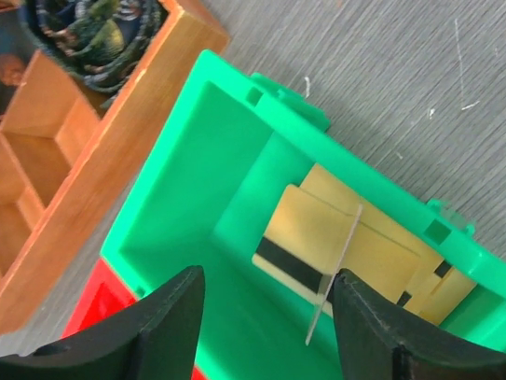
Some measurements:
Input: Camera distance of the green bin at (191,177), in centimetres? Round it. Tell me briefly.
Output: Maybe 21 centimetres.
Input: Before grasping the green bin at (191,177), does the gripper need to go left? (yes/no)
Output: yes
